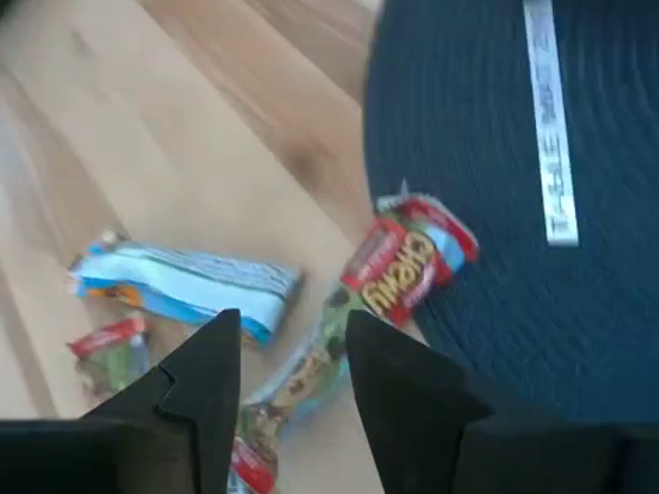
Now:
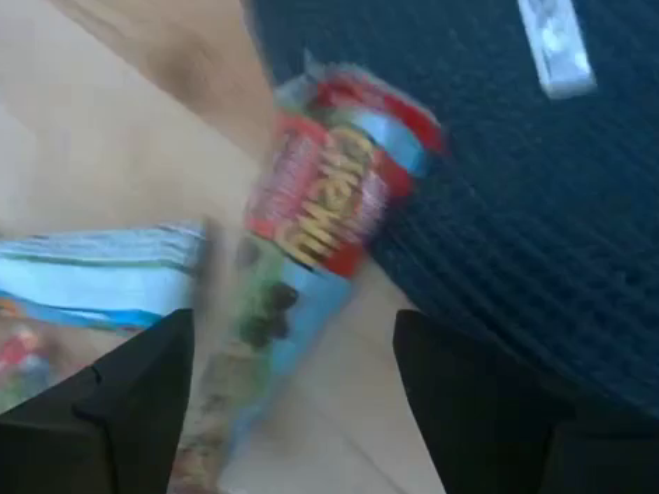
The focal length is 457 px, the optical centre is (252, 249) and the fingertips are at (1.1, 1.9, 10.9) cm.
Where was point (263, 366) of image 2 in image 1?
[334, 373]
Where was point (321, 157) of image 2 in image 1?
[399, 248]
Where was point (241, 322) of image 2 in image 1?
[327, 339]
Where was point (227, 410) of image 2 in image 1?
[300, 398]
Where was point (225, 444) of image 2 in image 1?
[288, 424]
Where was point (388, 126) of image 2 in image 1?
[445, 238]
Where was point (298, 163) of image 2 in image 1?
[385, 248]
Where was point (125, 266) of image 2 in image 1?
[240, 286]
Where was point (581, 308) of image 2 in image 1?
[547, 384]
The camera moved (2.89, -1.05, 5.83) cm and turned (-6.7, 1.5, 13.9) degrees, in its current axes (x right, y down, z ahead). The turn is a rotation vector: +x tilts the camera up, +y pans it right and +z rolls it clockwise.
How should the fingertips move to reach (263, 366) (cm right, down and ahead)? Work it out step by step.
Match in image 1: (334, 373)
Lens distortion: small
Without the rotation = (334, 373) rotated by (6.7, -1.5, -13.9) degrees = (340, 296)
Shift in x = 340 - 263 = 77 px
Pixels from centre = 340 - 252 = 88 px
Depth = (focal length × move right - pixels from centre × move ahead) / shift = (457 × 2.89 - 88 × 5.83) / 77 = (1320.73 - 513.04) / 77 = 807.69 / 77 = 10.5 cm
Right of the camera = (x - centre x) × depth / focal length = (263 - 252) × 10.5 / 457 = 0.3 cm
Down from the camera = (y - centre y) × depth / focal length = (366 - 249) × 10.5 / 457 = 2.7 cm
From the fingertips = (right, down, depth) - fingertips = (0.3, 2.7, 10.5) - (1.1, 1.9, 10.9) = (-0.8, 0.8, -0.4) cm
Between the fingers? yes
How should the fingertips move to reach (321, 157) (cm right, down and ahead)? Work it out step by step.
Match in image 1: (399, 248)
Lens distortion: small
Without the rotation = (399, 248) rotated by (6.7, -1.5, -13.9) degrees = (377, 161)
Shift in x = 377 - 321 = 56 px
Pixels from centre = 377 - 252 = 125 px
Depth = (focal length × move right - pixels from centre × move ahead) / shift = (457 × 2.89 - 125 × 5.83) / 56 = (1320.73 - 728.75) / 56 = 591.98 / 56 = 10.6 cm
Right of the camera = (x - centre x) × depth / focal length = (321 - 252) × 10.6 / 457 = 1.6 cm
Down from the camera = (y - centre y) × depth / focal length = (157 - 249) × 10.6 / 457 = -2.1 cm
From the fingertips = (right, down, depth) - fingertips = (1.6, -2.1, 10.6) - (1.1, 1.9, 10.9) = (0.5, -4.0, -0.3) cm
Between the fingers? no
